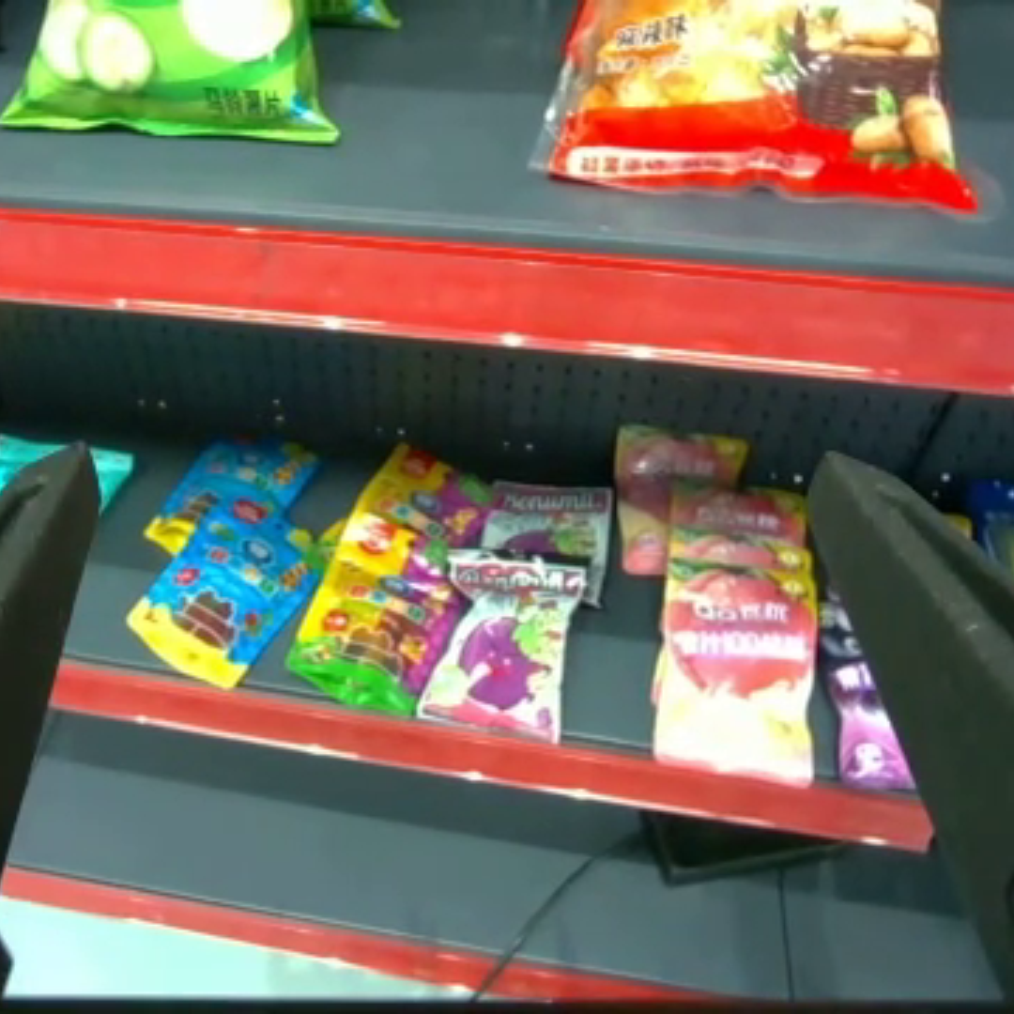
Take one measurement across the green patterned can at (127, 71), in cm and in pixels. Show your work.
Actual size ≈ 14.0 cm
Endpoints: (26, 71), (314, 71)
Size in pixels = 314 - 26 = 288 px
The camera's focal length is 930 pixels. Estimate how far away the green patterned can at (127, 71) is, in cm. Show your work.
Depth = focal length * actual size / size in pixels = 930 * 14.0 / 288 = 45.2 cm
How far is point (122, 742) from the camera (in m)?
1.11
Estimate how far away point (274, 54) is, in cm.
42.9
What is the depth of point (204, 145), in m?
0.45
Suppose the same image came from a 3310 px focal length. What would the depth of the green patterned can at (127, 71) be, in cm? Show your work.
Depth = focal length * actual size / size in pixels = 3310 * 14.0 / 288 = 160.9 cm
